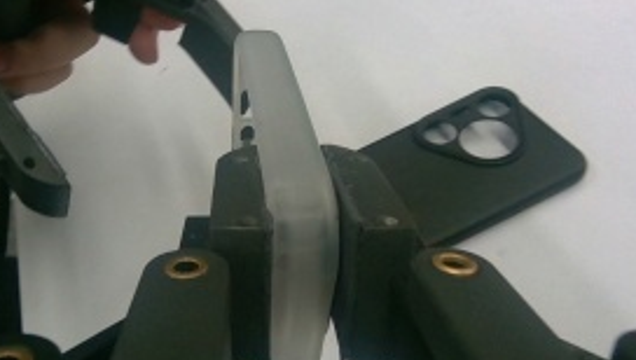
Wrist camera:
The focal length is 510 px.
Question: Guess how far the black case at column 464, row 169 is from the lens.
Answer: 280 mm or so.

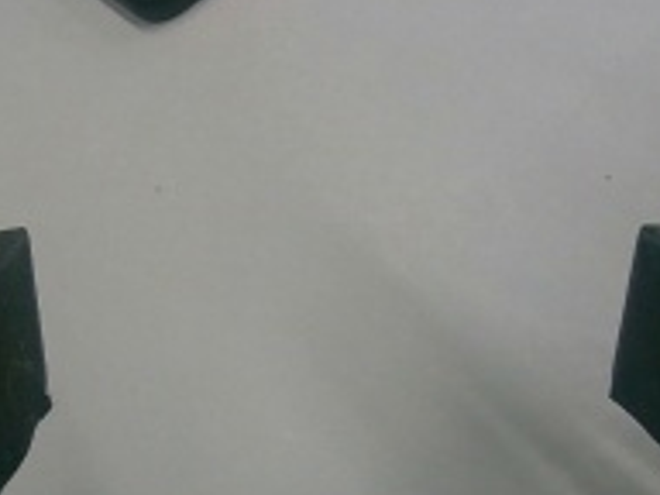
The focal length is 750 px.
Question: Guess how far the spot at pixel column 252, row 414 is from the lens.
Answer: 159 mm or so.

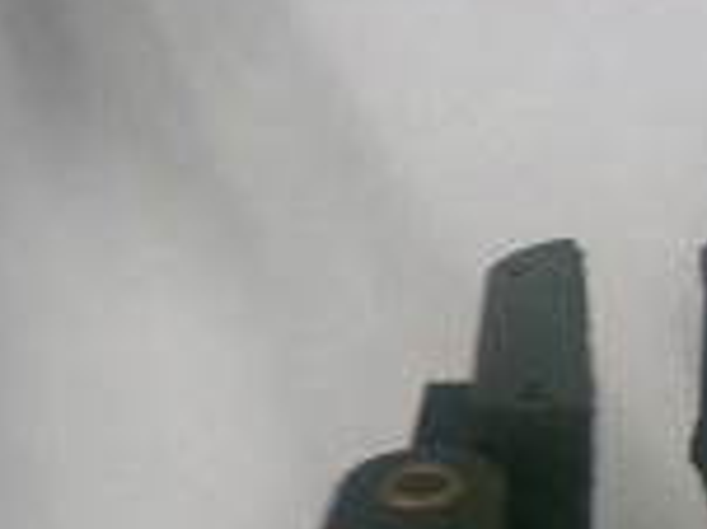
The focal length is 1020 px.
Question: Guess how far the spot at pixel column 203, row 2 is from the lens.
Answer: 203 mm or so.

